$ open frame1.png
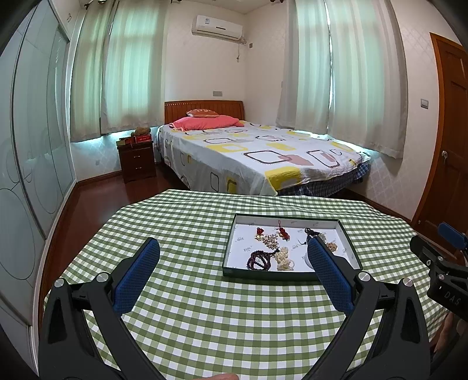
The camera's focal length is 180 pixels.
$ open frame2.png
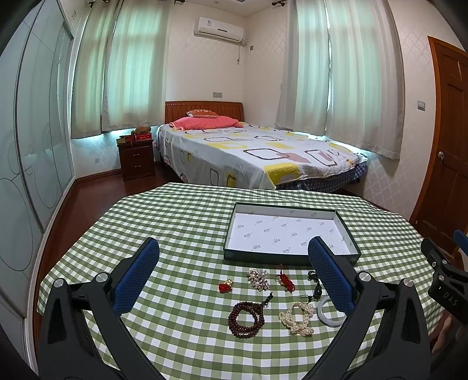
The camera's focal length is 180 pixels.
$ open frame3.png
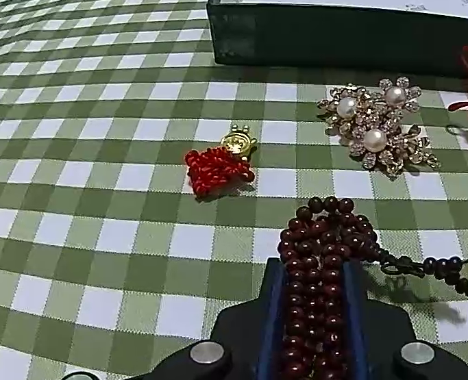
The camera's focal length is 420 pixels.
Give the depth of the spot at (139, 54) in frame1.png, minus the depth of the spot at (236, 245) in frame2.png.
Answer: 1.24 meters.
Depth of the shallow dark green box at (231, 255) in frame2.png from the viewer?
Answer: About 0.37 meters.
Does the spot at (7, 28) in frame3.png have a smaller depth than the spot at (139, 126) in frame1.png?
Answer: Yep.
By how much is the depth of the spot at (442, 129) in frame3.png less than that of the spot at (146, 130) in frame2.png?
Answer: 1.86 meters.
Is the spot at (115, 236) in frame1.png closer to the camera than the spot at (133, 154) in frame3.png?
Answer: Nope.
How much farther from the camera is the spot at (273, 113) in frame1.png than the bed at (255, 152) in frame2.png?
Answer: 1.46 meters.
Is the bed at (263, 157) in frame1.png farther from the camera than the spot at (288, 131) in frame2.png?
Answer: Nope.
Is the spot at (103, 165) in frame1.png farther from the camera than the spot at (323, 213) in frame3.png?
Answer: Yep.
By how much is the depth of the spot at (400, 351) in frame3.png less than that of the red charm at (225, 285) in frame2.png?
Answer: 0.23 meters.
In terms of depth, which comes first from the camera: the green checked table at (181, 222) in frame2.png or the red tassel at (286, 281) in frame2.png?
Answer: The red tassel.
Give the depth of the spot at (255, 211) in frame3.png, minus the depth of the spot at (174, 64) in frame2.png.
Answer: -1.96 meters.
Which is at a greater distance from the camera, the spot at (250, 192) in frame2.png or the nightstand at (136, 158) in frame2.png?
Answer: The nightstand at (136, 158) in frame2.png.
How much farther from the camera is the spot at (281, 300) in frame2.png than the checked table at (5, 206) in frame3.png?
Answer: 0.12 meters.
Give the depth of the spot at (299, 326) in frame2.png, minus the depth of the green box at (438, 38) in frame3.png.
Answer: 0.04 meters.
